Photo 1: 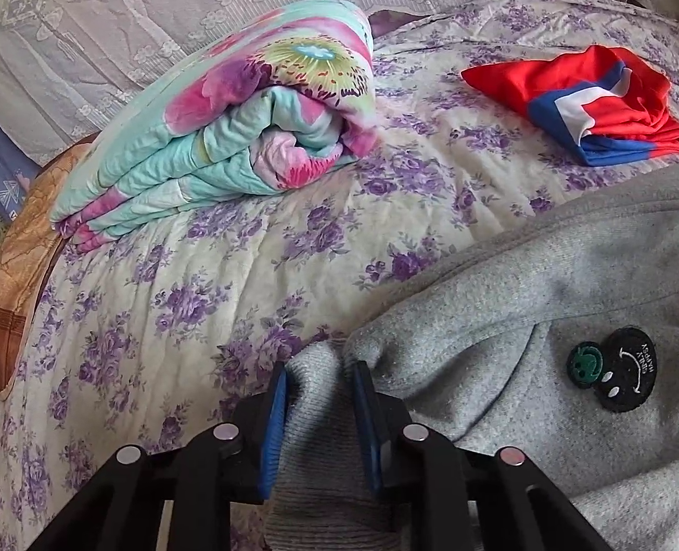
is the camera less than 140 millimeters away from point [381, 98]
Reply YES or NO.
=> NO
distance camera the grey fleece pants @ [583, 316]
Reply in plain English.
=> Looks like 120 millimeters.
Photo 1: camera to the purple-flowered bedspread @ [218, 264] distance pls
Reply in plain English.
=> The purple-flowered bedspread @ [218, 264] sits about 216 millimeters away.
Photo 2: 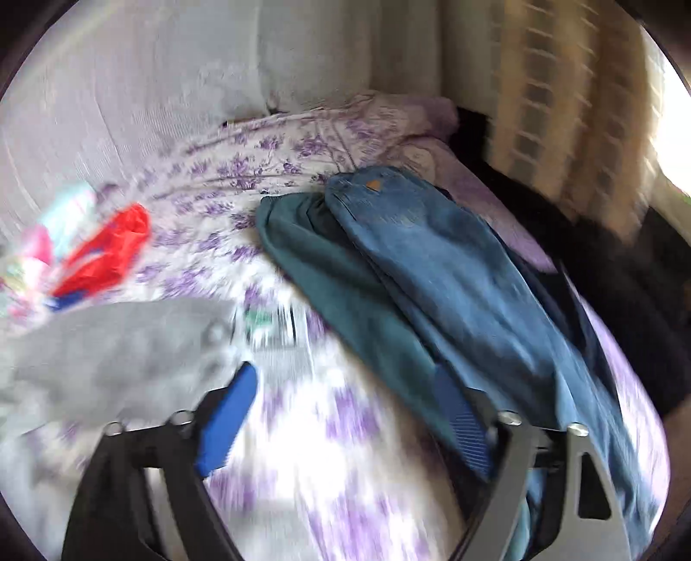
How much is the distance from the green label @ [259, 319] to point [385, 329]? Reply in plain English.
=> Around 121 millimeters.
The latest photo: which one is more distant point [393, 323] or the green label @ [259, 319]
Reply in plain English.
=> That's the green label @ [259, 319].
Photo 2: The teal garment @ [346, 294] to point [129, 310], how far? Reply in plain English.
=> Best guess: 282 millimeters.
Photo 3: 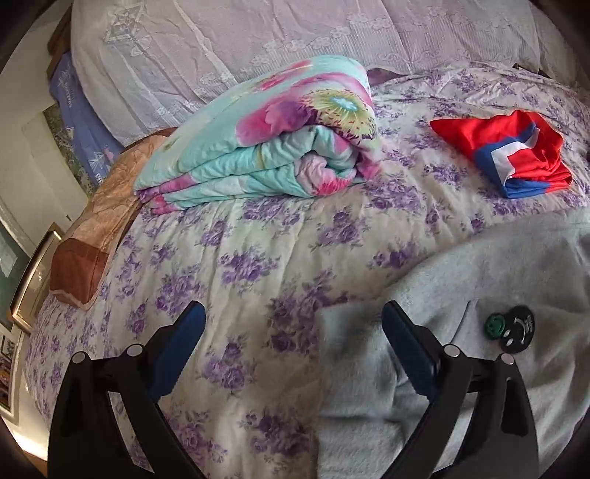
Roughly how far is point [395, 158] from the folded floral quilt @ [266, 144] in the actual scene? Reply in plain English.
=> 173 millimeters
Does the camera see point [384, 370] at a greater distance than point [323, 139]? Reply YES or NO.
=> NO
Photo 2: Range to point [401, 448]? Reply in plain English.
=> Looks like 156 millimeters.
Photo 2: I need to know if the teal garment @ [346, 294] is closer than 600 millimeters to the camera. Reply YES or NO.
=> YES
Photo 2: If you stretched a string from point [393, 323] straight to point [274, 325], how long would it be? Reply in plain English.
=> About 110 millimeters apart.
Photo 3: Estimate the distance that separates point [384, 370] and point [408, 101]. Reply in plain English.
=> Close to 511 millimeters.
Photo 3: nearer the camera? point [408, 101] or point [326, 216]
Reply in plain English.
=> Point [326, 216] is closer to the camera.
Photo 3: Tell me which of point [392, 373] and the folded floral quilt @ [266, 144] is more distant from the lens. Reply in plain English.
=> The folded floral quilt @ [266, 144] is the farther one.
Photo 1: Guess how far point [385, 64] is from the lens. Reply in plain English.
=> I'd estimate 391 millimeters.
